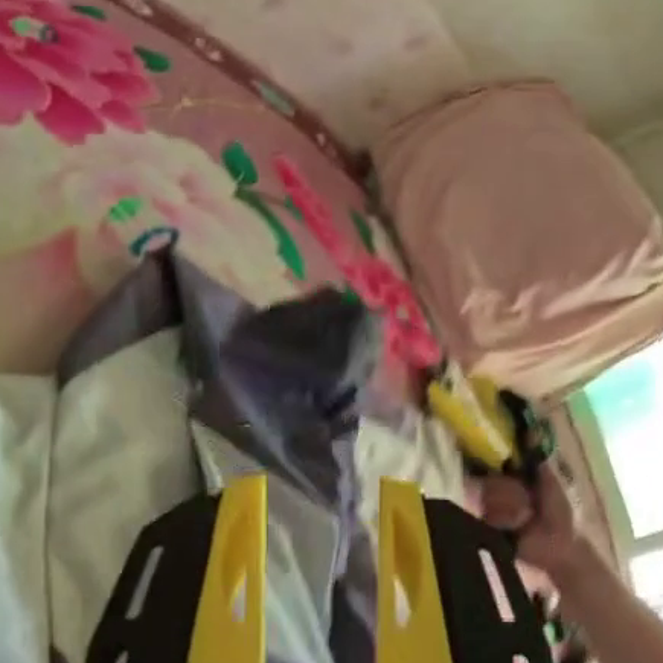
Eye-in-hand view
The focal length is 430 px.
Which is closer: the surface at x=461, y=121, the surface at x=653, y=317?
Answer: surface at x=653, y=317
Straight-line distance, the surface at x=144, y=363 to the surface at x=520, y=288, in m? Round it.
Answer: 1.2
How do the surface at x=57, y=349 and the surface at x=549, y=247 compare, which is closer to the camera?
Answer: surface at x=57, y=349
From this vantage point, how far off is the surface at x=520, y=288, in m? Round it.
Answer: 1.3
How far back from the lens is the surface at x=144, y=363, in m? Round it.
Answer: 0.3
